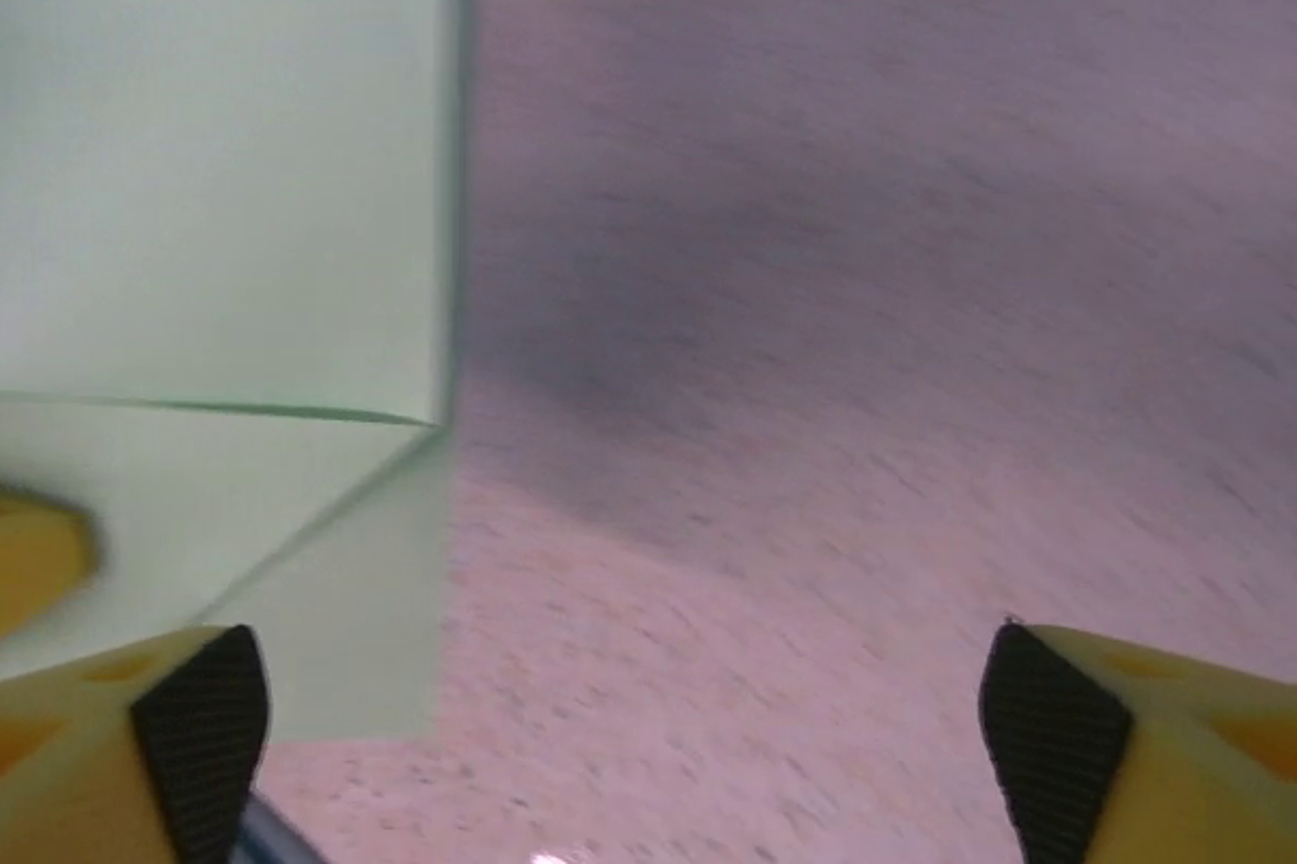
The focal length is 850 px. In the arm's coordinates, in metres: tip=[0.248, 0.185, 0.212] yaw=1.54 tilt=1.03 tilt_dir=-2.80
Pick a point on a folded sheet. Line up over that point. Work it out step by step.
Folded sheet: at (188, 132)
Going straight down, the gripper lands at: (974, 731)
Gap right in the image ~ -0.074 m
Gap up in the image ~ 0.092 m
Image right, in the arm's axes = (cos(yaw), sin(yaw)) = (cos(1.54), sin(1.54)) = (0.031, 1.000)
Image up, in the arm's axes = (-sin(yaw), cos(yaw)) = (-1.000, 0.031)
Move = gap right * image right + gap up * image up = -0.074 * (0.031, 1.000) + 0.092 * (-1.000, 0.031) = (-0.094, -0.071) m
Goal = tip + move = (0.248, 0.185) + (-0.094, -0.071) = (0.154, 0.114) m
Distance to move = sqrt((-0.094)**2 + (-0.071)**2) = 0.118 m
Lined up before moving (within 0.02 m)? 0.118 >= 0.02, so no
